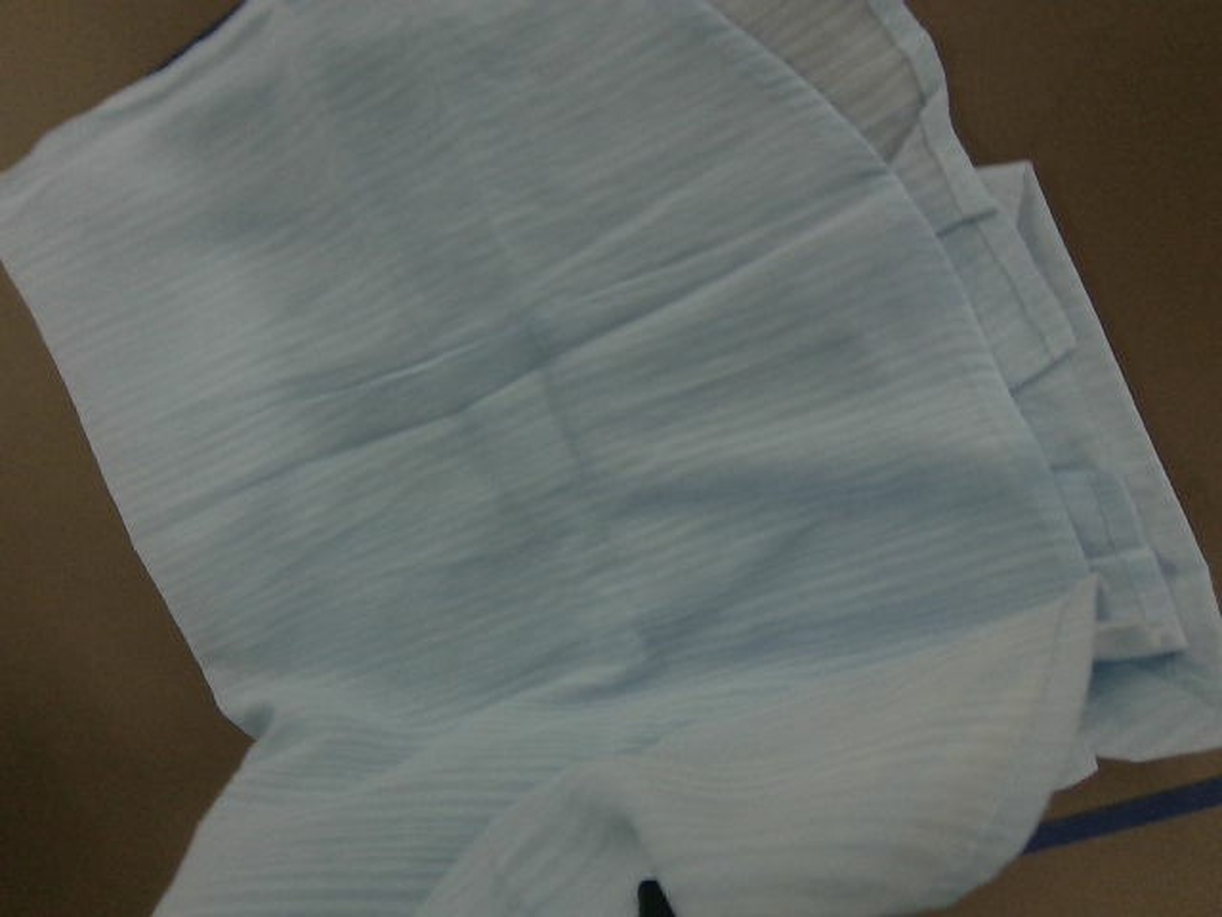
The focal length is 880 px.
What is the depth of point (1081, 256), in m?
0.277
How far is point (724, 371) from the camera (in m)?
0.309
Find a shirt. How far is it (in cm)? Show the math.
Position in the image: (575, 497)
Edges: (98, 458), (1158, 458)
Size in the image = 1158 - 98 = 1060 px
Real size ~ 41.0 cm
Depth = focal length * real size / size in the image = 880 * 41.0 / 1060 = 34.0 cm
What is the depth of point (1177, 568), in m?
0.284
